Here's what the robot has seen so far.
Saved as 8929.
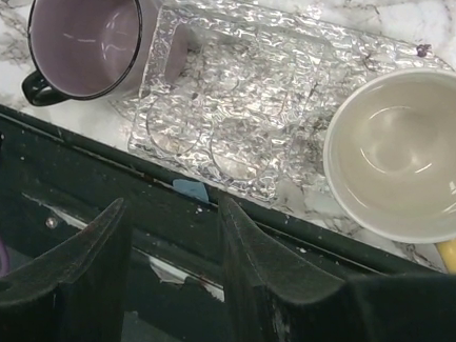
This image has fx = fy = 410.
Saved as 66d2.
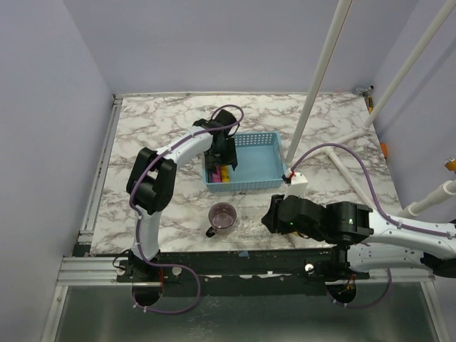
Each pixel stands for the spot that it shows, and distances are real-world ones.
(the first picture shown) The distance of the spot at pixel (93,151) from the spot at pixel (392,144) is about 25 cm.
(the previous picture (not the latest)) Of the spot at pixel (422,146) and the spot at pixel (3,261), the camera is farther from the spot at pixel (3,261).
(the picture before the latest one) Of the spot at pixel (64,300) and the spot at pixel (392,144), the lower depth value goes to the spot at pixel (64,300).
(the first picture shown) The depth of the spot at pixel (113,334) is 11 cm.
